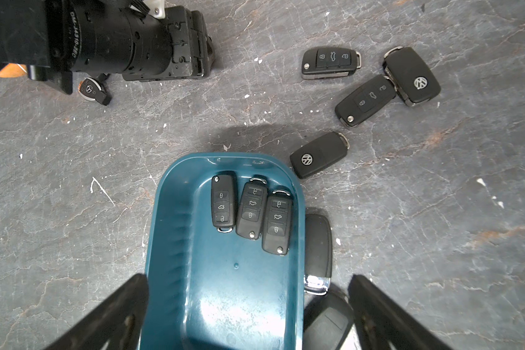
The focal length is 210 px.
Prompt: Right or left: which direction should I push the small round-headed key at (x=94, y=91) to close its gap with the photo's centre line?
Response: right

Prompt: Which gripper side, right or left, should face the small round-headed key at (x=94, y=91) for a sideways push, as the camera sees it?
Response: left

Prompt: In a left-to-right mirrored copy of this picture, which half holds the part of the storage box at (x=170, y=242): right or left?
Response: right

